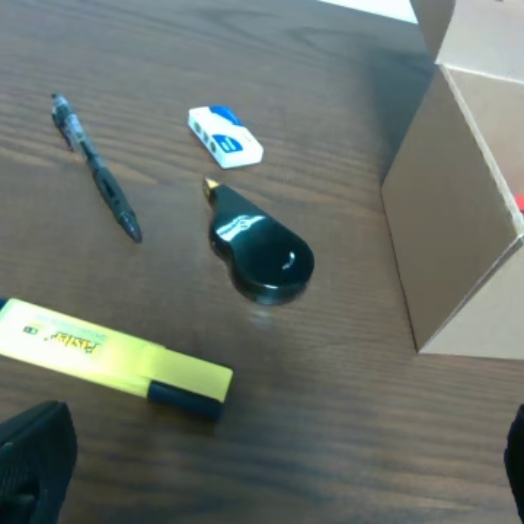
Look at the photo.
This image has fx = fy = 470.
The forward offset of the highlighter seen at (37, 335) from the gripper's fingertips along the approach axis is 10.0 cm.
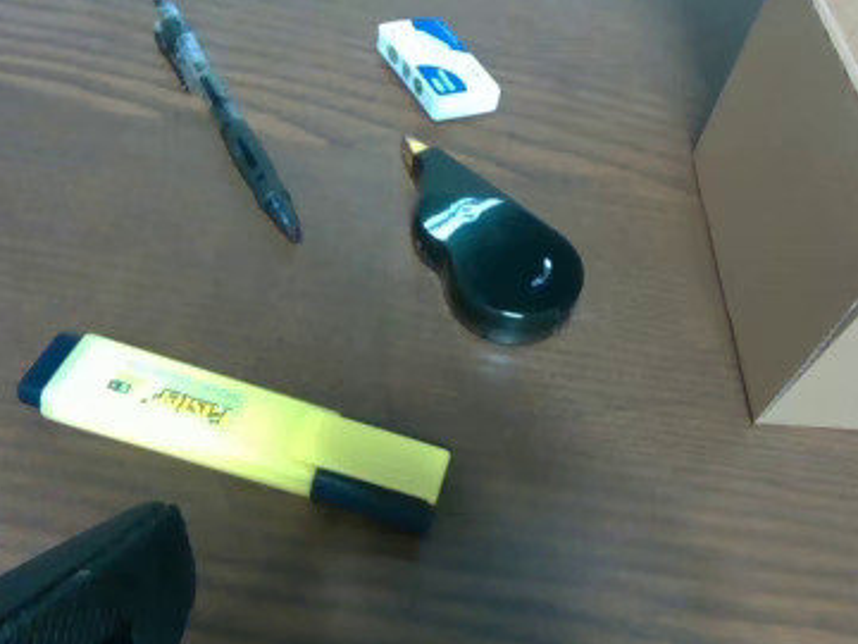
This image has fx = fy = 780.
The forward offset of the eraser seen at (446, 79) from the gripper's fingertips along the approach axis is 24.7 cm.
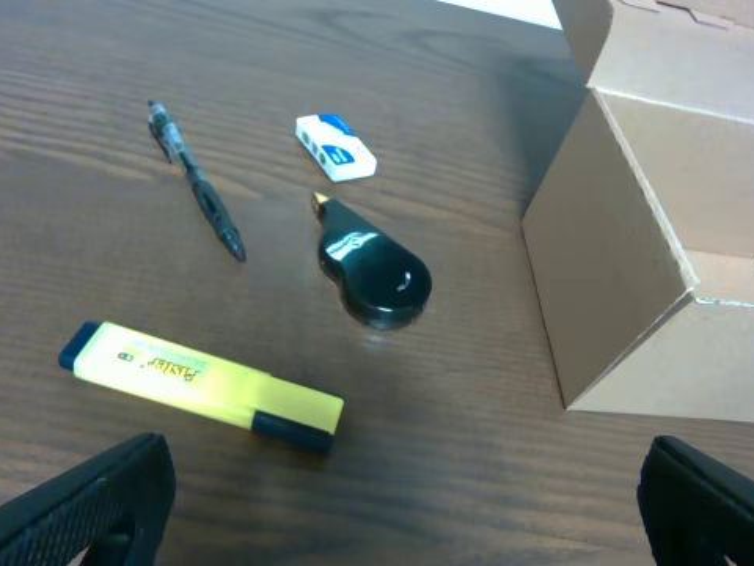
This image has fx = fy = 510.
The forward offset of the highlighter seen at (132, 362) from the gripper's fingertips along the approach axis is 10.0 cm.
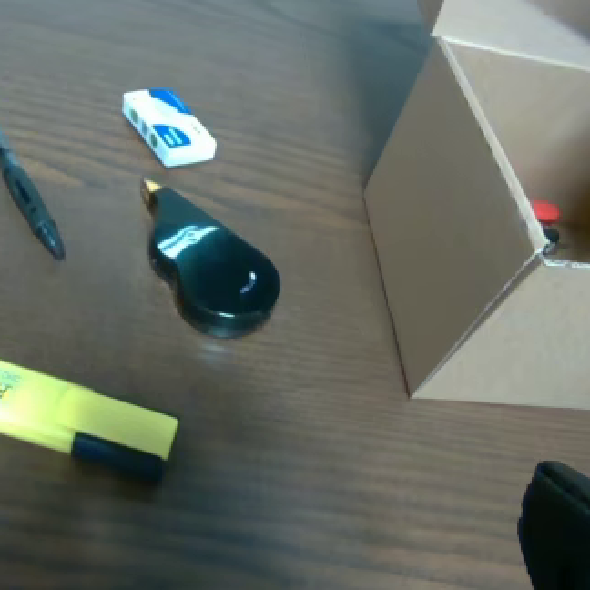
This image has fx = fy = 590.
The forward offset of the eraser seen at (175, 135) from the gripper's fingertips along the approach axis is 24.7 cm.
